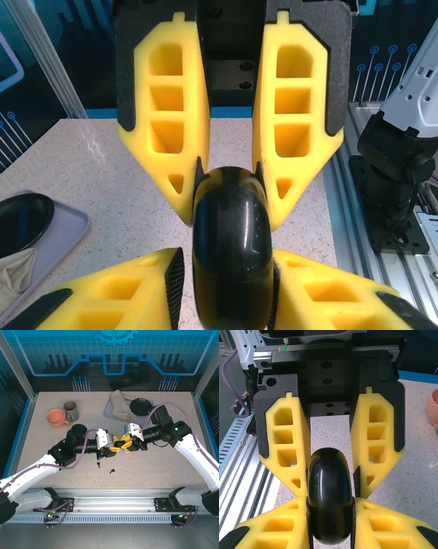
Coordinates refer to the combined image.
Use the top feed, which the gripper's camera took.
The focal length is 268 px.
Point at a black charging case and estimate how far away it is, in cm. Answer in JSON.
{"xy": [232, 255], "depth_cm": 5.8}
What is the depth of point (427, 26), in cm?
52.8
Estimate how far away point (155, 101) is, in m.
0.087
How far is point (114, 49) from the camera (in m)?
0.675
